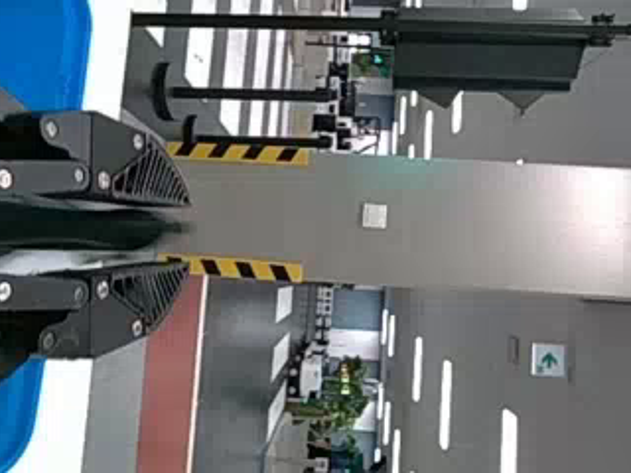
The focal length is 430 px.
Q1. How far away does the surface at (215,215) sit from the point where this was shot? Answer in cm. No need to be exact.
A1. around 228 centimeters

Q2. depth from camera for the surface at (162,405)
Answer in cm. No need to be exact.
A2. around 265 centimeters

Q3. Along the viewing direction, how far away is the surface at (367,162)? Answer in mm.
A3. around 2253 millimeters

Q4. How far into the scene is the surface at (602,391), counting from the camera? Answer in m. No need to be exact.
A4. around 2.59 meters

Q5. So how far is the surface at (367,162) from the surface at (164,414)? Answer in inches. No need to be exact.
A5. around 78 inches

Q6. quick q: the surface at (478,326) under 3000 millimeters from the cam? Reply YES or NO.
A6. NO

